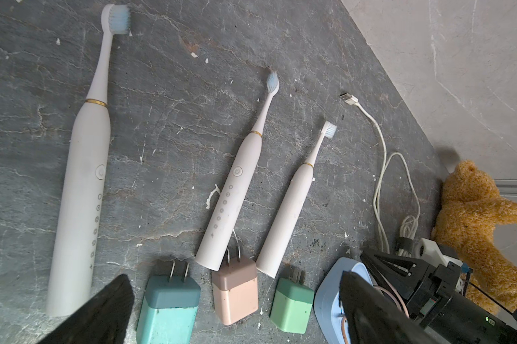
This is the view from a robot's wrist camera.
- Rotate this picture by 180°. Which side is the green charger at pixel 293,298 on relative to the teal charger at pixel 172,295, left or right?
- Left
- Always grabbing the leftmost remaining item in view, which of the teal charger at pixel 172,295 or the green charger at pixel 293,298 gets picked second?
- The green charger
